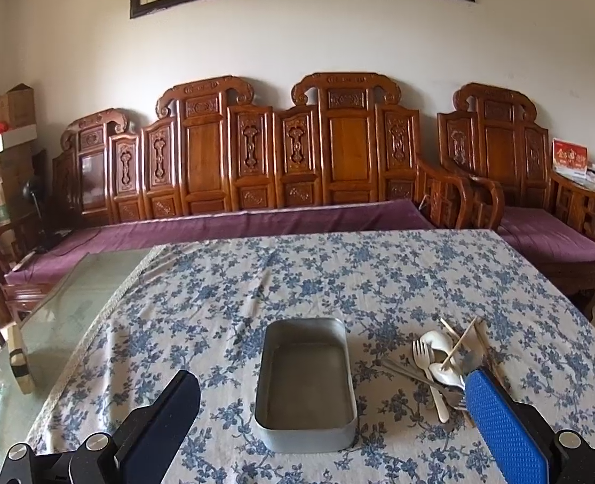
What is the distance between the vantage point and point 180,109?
59.48 inches

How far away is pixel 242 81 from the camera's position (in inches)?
57.47

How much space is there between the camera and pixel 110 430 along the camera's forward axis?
357 mm

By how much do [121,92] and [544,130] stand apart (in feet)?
7.69

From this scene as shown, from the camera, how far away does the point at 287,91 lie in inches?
59.38

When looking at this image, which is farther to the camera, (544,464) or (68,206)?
(68,206)

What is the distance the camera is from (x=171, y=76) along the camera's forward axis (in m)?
1.49

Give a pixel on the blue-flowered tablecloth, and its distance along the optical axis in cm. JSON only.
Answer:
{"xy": [279, 290], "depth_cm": 69.3}

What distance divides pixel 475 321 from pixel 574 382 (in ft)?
0.74

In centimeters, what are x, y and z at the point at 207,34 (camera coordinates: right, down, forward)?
(-48.1, -106.7, 140.2)

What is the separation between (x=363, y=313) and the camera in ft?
1.95

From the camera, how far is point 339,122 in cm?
148.9

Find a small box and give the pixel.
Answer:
[21,358]

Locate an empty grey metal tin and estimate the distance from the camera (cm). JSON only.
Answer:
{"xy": [306, 386], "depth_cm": 44.3}

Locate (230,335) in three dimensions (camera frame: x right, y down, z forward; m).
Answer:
(-0.123, 0.164, 0.562)

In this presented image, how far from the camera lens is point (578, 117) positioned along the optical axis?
1344mm

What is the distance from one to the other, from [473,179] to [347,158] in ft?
2.02

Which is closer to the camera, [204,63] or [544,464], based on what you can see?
[544,464]

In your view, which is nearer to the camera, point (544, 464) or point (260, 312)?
point (544, 464)

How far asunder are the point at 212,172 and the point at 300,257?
94.2 centimetres
